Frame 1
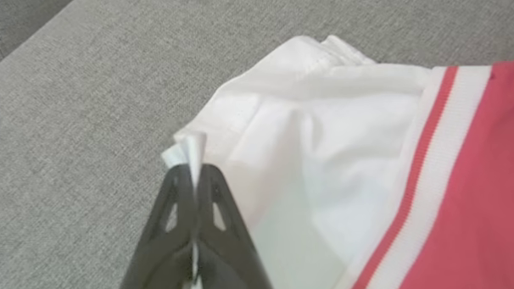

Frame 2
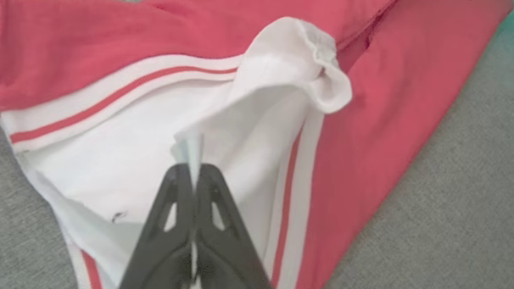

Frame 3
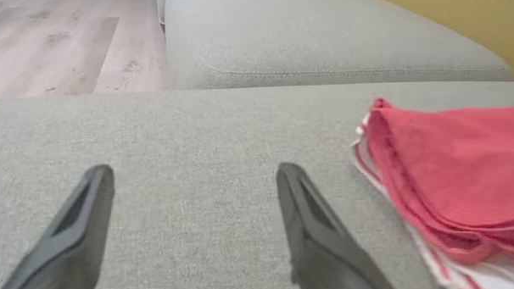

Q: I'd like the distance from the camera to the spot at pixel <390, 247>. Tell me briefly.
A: Maybe 24.1 centimeters.
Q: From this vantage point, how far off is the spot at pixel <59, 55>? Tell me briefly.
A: It's roughly 161.5 centimeters from the lens.
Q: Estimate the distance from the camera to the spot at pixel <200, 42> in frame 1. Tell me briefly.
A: About 18.3 centimeters from the camera.
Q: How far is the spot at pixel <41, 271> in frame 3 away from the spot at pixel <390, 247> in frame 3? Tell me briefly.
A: They're about 21.1 centimeters apart.
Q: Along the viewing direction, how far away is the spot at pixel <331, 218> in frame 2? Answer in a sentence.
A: The camera is 18.6 centimeters from the spot at pixel <331, 218> in frame 2.
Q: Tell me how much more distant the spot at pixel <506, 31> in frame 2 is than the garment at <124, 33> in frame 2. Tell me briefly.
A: 19.7 centimeters more distance.
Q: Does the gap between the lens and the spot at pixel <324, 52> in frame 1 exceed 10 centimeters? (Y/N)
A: Y
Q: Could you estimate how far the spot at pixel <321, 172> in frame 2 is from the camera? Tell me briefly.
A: Close to 19.4 centimeters.
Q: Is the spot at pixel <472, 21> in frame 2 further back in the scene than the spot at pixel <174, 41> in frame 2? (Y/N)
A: Y
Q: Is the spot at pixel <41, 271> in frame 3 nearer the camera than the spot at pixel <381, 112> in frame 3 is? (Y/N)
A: Y
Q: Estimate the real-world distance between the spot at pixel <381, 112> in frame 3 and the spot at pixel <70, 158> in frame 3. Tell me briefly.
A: Looks like 21.7 centimeters.
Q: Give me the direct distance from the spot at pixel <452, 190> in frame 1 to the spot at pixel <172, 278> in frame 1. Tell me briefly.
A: Just about 11.1 centimeters.
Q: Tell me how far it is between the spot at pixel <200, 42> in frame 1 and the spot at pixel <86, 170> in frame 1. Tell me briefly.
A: Roughly 7.5 centimeters.
